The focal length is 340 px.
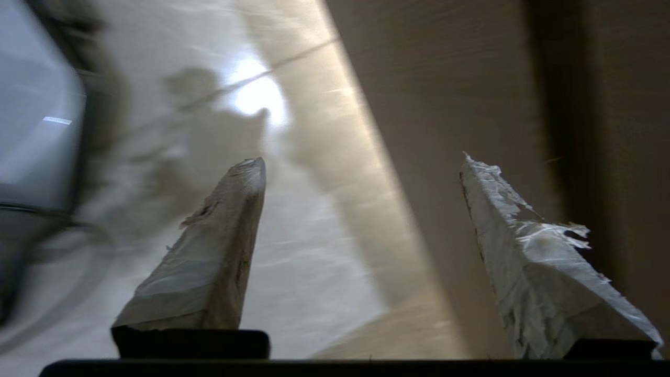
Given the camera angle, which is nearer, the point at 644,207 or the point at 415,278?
the point at 644,207

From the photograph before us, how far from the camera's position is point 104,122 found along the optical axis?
0.548 meters

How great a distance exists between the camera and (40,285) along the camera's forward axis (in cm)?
58.4

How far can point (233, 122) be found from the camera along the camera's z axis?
1.964 ft

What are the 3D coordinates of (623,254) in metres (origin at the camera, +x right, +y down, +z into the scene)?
(0.154, 0.035, 0.177)

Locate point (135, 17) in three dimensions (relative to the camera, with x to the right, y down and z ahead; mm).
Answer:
(-318, -272, 523)

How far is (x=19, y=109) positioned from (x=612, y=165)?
0.569m

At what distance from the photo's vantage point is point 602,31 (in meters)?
0.133

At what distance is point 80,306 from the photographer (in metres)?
0.609

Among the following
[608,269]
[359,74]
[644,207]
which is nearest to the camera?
[644,207]

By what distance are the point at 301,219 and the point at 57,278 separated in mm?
445

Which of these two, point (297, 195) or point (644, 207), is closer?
point (644, 207)

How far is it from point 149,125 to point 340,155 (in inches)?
13.49

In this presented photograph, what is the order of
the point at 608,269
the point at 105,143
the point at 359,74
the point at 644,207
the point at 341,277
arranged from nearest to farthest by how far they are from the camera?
the point at 644,207 → the point at 608,269 → the point at 359,74 → the point at 105,143 → the point at 341,277

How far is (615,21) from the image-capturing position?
0.416 feet

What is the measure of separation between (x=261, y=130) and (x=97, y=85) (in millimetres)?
266

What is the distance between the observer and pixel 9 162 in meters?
0.401

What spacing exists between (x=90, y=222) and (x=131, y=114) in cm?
20.3

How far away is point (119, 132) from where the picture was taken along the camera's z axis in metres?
0.555

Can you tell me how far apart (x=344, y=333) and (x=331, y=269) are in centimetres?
17.1

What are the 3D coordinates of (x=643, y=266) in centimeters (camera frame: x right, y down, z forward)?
(15.5, 3.9, 16.8)

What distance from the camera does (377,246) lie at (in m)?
0.741
